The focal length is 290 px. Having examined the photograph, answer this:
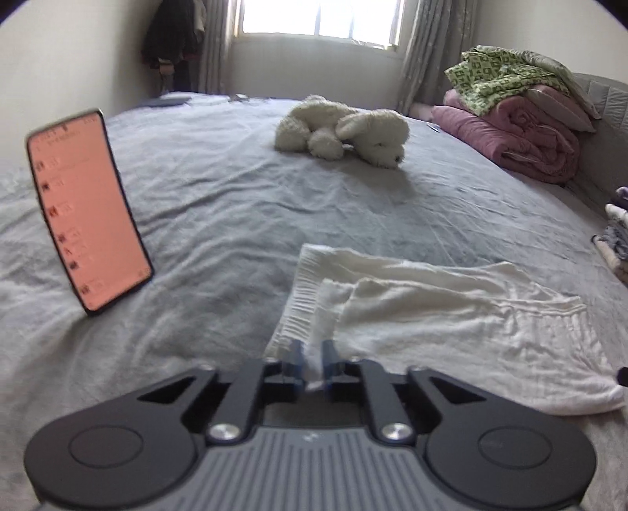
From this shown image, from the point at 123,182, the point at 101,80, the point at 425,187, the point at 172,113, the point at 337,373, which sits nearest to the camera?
the point at 337,373

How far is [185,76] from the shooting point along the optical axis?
183.5 cm

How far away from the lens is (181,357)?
17.4cm

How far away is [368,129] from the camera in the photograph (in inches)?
19.55

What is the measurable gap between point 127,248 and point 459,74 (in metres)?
1.403

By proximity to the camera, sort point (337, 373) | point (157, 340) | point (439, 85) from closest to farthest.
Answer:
point (337, 373) → point (157, 340) → point (439, 85)

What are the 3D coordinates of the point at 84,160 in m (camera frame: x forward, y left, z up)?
(0.169, 0.179, 0.093)

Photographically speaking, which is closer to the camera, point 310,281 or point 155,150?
point 310,281

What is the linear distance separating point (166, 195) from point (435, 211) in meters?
0.384

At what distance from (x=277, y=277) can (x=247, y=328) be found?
0.059m

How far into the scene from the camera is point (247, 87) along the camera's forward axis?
2.048 meters

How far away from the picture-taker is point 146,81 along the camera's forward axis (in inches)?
66.49

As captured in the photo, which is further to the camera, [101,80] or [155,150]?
[101,80]

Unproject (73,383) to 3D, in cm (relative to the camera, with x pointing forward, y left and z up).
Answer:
(13.8, 15.7, -7.1)

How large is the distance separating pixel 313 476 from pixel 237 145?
1.950ft

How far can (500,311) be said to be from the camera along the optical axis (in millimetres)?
231

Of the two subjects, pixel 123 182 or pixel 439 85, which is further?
pixel 439 85

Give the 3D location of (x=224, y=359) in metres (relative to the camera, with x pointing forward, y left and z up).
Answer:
(0.180, 0.055, -0.053)

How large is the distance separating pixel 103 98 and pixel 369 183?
196.2 cm

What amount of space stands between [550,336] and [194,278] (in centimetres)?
33.6

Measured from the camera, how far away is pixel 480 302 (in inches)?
9.23

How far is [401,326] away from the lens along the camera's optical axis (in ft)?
0.666

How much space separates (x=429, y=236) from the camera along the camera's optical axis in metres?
0.340
